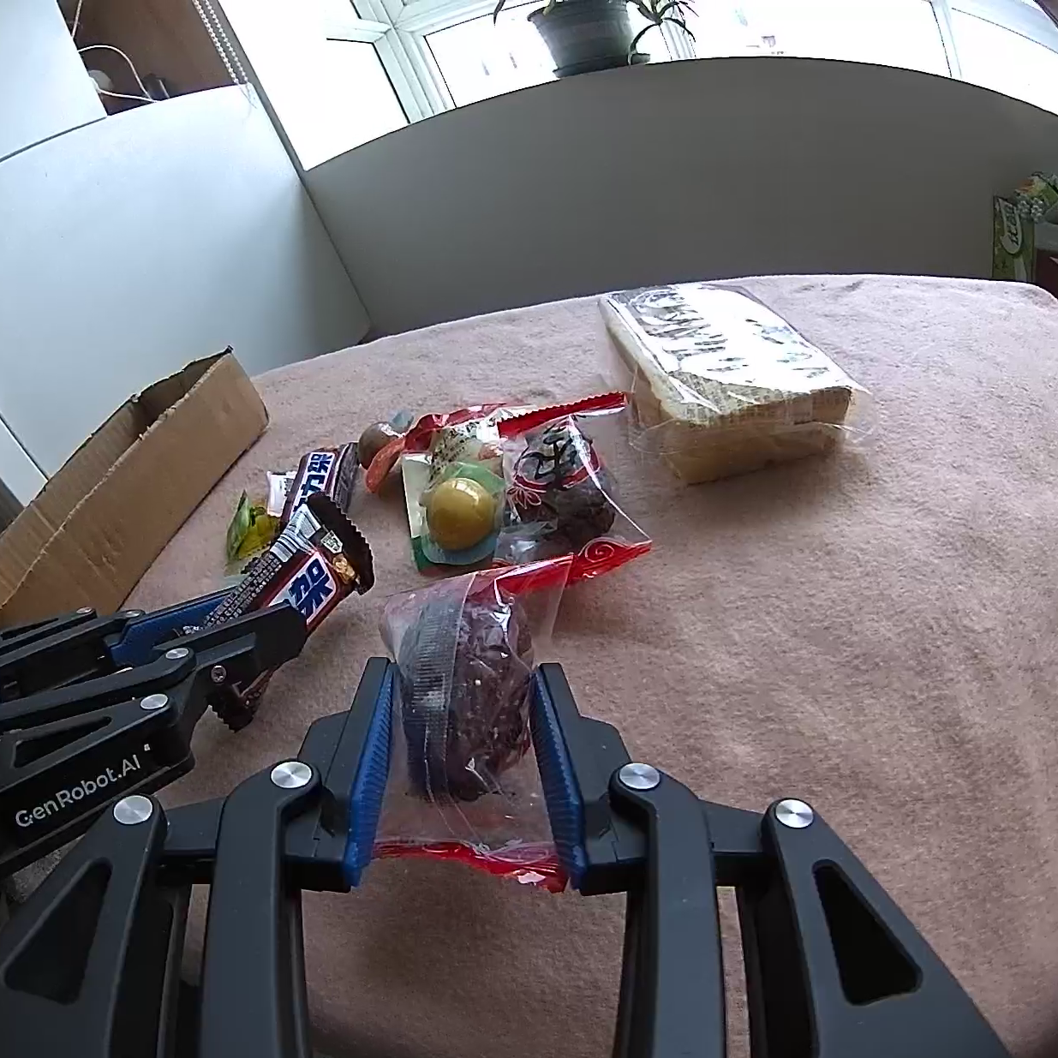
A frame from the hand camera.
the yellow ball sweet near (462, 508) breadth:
26 millimetres
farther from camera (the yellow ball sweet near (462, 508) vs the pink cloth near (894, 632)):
The yellow ball sweet
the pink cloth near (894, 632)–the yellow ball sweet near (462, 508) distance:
150 millimetres
